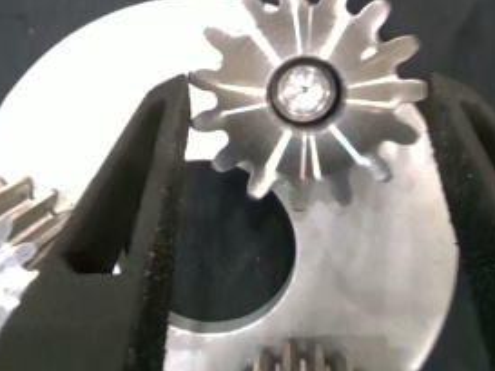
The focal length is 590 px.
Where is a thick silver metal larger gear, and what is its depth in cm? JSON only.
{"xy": [307, 85], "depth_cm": 11.5}
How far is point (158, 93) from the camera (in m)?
0.111
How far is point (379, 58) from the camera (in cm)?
11.3
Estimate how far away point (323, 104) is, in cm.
11.6
